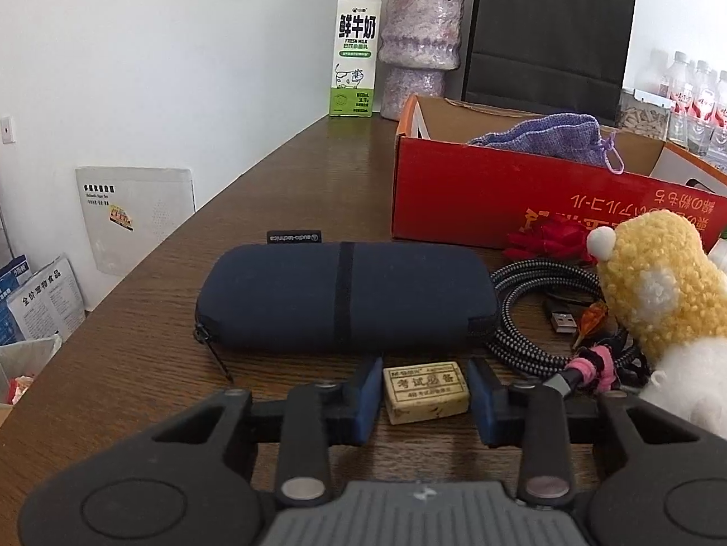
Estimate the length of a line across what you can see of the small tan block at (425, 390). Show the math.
Physical size ≈ 2.2 cm
Edges: (423, 364), (429, 419)
Size in the image = √((429 − 423)² + (419 − 364)²) = 55 px
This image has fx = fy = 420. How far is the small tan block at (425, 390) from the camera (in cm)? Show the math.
Depth = focal length × physical size / size in the image = 420 × 2.2 / 55 = 16.8 cm
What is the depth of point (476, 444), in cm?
15.0
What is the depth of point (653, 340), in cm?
16.3
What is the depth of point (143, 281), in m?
0.213
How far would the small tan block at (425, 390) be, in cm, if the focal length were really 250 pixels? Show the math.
Depth = focal length × physical size / size in the image = 250 × 2.2 / 55 = 10.0 cm
